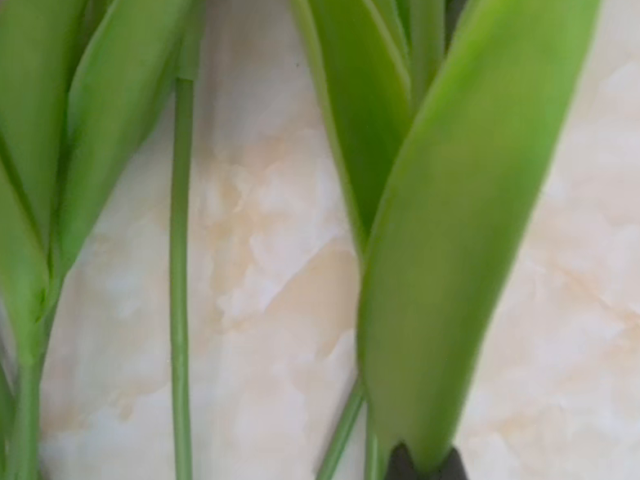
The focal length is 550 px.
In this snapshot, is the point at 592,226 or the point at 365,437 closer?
the point at 592,226

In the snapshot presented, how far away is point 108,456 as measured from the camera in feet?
0.684

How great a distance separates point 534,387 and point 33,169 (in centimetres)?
15.3

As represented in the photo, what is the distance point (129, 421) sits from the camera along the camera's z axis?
204mm

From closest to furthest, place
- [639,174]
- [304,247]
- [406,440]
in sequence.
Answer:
[406,440] → [639,174] → [304,247]

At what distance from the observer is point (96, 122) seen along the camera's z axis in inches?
6.04

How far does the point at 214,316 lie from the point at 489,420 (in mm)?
93

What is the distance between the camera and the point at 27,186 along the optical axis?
0.535 ft

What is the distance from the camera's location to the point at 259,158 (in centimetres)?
17.9

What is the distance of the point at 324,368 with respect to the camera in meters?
0.183

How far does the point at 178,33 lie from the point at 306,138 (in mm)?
48

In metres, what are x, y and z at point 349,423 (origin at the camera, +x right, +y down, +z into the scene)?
(0.011, 0.052, 0.181)

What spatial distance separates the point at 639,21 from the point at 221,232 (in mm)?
143

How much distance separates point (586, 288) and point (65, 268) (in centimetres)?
15.3

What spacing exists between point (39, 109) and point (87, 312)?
0.071m

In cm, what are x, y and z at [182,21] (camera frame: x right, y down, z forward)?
(-3.3, -5.1, 13.8)

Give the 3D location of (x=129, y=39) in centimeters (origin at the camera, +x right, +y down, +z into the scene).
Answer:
(-4.5, -4.6, 13.9)

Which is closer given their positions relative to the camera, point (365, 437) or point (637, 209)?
point (637, 209)

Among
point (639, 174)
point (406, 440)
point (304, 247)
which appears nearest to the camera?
point (406, 440)

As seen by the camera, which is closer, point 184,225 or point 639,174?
point 639,174

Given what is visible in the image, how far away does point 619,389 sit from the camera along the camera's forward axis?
159 millimetres

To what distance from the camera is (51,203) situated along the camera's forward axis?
0.168m

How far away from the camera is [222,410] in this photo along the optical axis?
0.195 m
